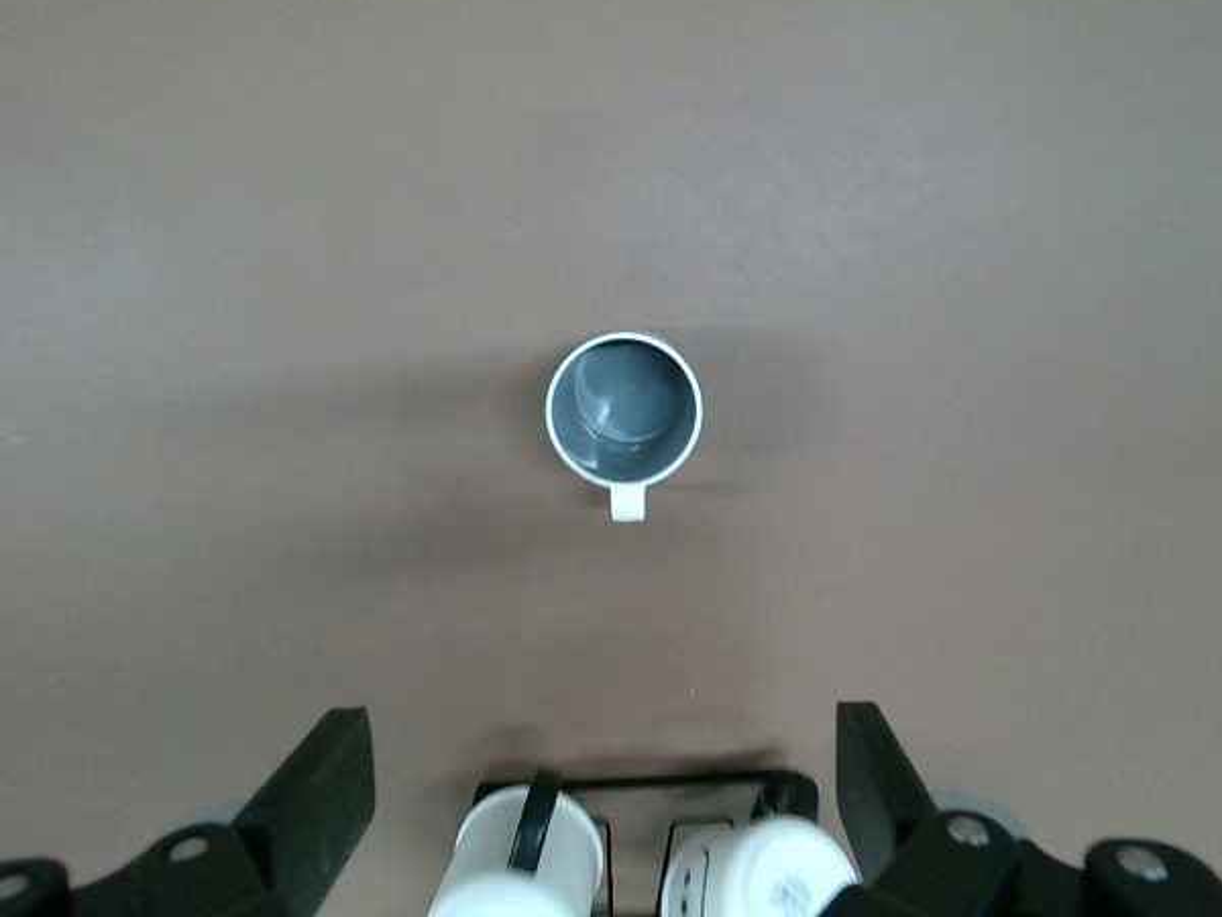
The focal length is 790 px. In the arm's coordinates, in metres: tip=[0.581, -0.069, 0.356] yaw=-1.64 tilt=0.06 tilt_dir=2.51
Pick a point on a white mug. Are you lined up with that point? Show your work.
White mug: at (622, 396)
Spot straight below the gripper: (650, 437)
Error right in the image ~ -0.018 m
Error up in the image ~ 0.025 m
Image right, in the arm's axes = (cos(yaw), sin(yaw)) = (cos(-1.64), sin(-1.64)) = (-0.069, -0.998)
Image up, in the arm's axes = (-sin(yaw), cos(yaw)) = (0.998, -0.069)
Move = error right * image right + error up * image up = -0.018 * (-0.069, -0.998) + 0.025 * (0.998, -0.069) = (0.026, 0.016) m
New position = tip + move = (0.581, -0.069) + (0.026, 0.016) = (0.607, -0.053) m
Distance to move = sqrt(0.026**2 + 0.016**2) = 0.031 m
Lined up (within 0.02 m)? 0.031 >= 0.02, so no
